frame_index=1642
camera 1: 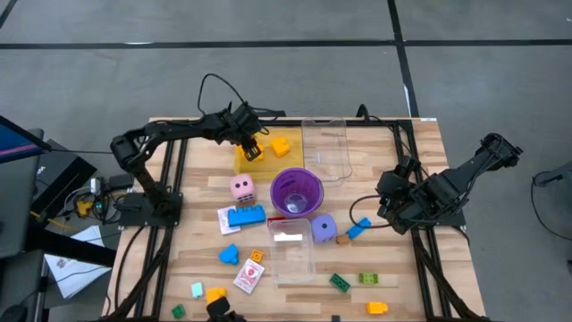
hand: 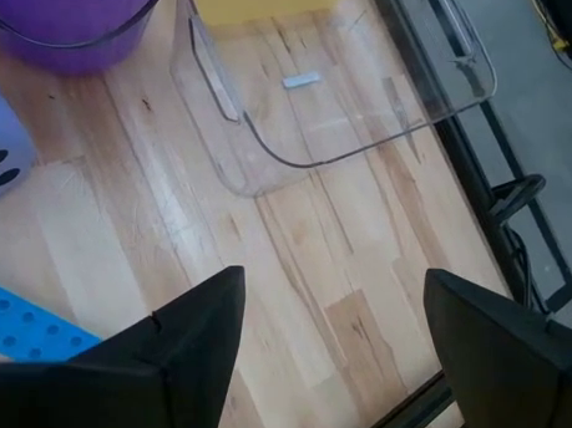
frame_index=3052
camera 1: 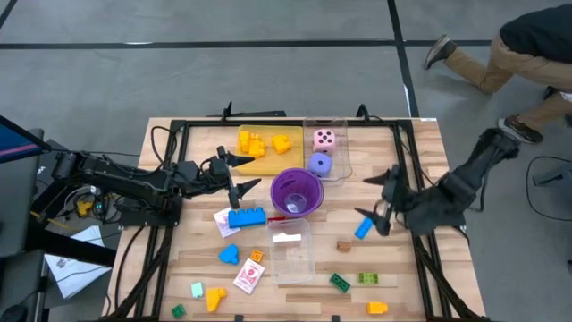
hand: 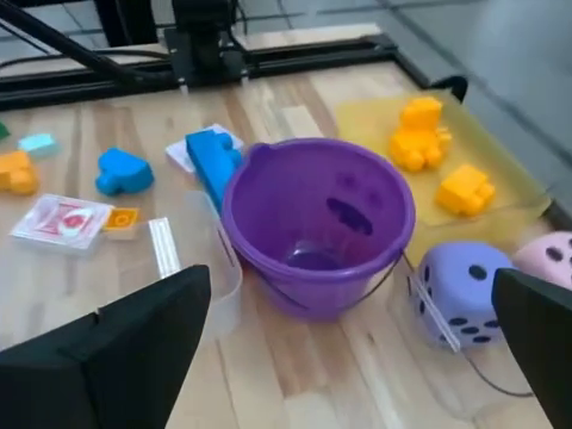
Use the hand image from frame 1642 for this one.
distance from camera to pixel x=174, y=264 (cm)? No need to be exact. 31
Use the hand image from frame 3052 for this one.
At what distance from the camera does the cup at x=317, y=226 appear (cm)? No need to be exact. 45
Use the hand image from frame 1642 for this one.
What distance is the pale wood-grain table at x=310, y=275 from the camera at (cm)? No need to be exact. 36
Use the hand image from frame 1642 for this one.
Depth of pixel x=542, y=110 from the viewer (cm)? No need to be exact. 209
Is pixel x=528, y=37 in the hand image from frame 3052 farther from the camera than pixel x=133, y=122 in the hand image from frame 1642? yes
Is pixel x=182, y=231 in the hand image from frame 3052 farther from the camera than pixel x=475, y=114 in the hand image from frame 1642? no
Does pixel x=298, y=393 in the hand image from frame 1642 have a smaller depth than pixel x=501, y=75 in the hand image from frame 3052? yes
